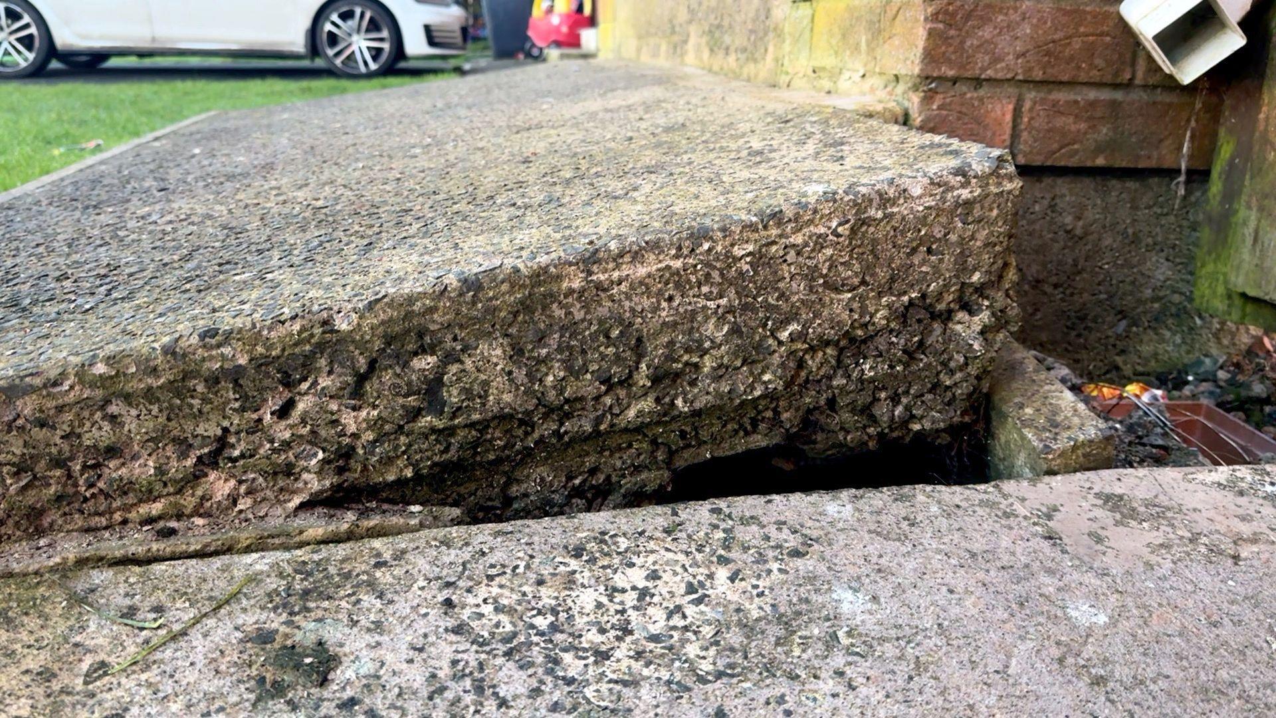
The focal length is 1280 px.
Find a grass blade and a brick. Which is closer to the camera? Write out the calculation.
Grass blade: at (179, 629), depth ≈ 68.6 cm
Brick: at (1116, 129), depth ≈ 109.4 cm
Compare the depths: 68.6 < 109.4
Closer: grass blade
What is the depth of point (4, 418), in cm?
71.9
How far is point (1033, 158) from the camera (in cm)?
110.0
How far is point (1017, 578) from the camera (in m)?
0.715
